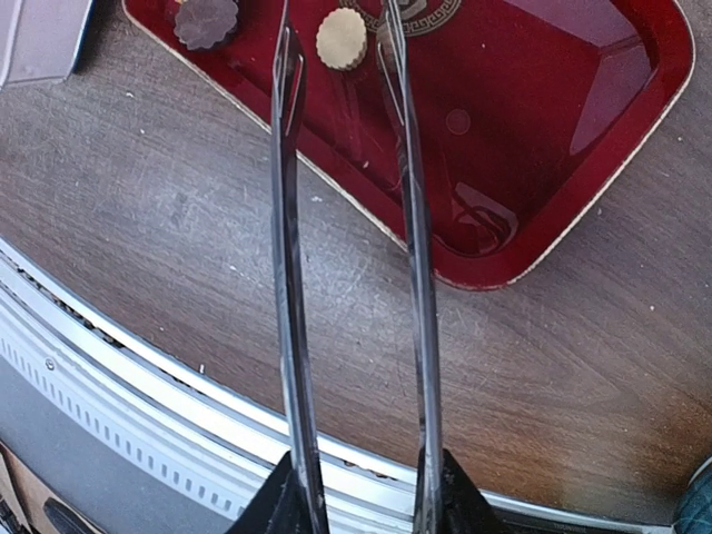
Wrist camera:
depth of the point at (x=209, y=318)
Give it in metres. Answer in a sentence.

In this image, the depth of the point at (x=209, y=318) is roughly 0.189 metres.

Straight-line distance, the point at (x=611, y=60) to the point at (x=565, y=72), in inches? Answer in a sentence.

distance from the point at (x=611, y=60) to the point at (x=565, y=72) is roughly 1.0 inches

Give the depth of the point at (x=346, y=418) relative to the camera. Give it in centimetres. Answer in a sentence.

The point at (x=346, y=418) lies at roughly 19.3 centimetres from the camera.

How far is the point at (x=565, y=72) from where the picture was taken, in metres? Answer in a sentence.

Measured from the camera, the point at (x=565, y=72) is 0.131 metres away.

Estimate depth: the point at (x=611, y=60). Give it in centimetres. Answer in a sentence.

From where the picture was taken, the point at (x=611, y=60) is about 12.5 centimetres away.

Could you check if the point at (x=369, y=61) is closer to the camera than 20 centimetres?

Yes.

